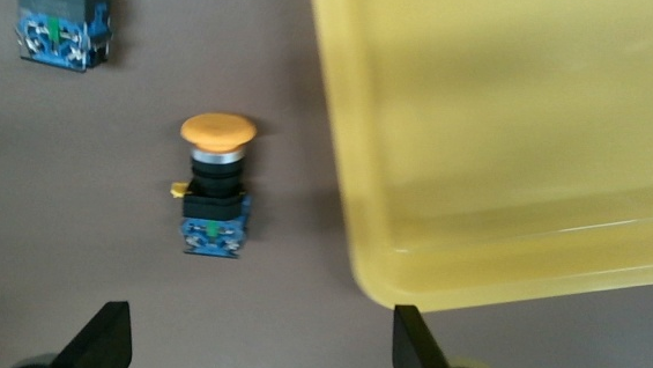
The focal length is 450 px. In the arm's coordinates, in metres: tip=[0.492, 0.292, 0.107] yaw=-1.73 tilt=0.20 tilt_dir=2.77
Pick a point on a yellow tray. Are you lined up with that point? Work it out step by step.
Yellow tray: pixel (490, 4)
Going straight down, the gripper lands at: (284, 194)
Offset right in the picture ≈ 0.109 m
Offset up in the picture ≈ 0.110 m
Picture right, in the arm's axes = (cos(yaw), sin(yaw)) = (cos(-1.73), sin(-1.73)) = (-0.159, -0.987)
Picture up, in the arm's axes = (-sin(yaw), cos(yaw)) = (0.987, -0.159)
Move = offset right · picture right + offset up · picture up = 0.109 · (-0.159, -0.987) + 0.110 · (0.987, -0.159) = (0.091, -0.125) m
New position = tip + move = (0.492, 0.292) + (0.091, -0.125) = (0.583, 0.167) m
Length of the move = √(0.091² + (-0.125)²) = 0.155 m
Lined up (within 0.02 m)? 0.155 ≥ 0.02, so no
